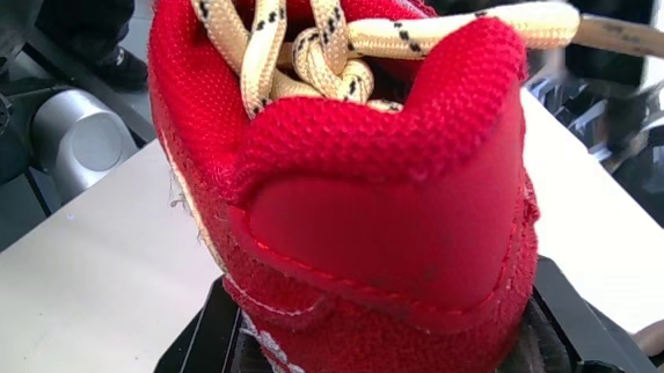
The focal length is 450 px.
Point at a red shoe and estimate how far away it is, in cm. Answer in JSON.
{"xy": [370, 234], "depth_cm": 5.3}
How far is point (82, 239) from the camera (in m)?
0.311
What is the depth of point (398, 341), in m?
0.062
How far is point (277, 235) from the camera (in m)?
0.056
